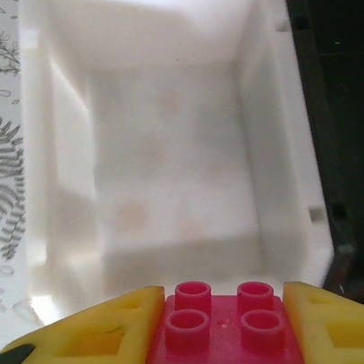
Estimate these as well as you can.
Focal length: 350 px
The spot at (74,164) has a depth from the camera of 18.1 cm.
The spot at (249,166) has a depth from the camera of 22.2 cm.
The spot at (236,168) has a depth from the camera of 22.2 cm.
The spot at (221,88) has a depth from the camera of 23.0 cm.
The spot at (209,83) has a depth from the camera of 23.1 cm.
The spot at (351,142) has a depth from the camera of 22.6 cm.
